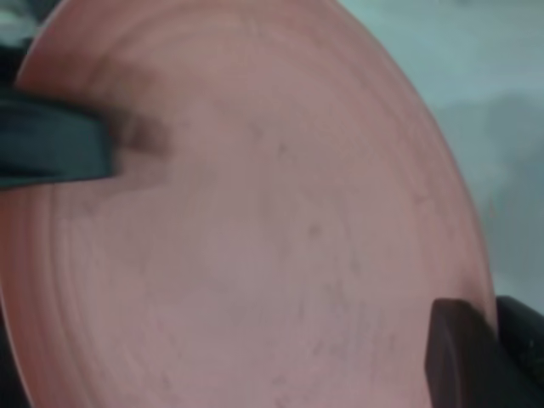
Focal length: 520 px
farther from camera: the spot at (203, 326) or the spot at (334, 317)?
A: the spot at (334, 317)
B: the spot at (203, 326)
B
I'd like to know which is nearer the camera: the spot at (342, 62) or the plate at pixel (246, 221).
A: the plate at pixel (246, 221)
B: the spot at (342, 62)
B
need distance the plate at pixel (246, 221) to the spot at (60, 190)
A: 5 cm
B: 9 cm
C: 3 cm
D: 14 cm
B
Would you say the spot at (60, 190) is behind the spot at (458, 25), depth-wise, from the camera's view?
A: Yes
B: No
B
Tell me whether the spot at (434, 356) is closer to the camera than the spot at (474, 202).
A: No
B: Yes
B
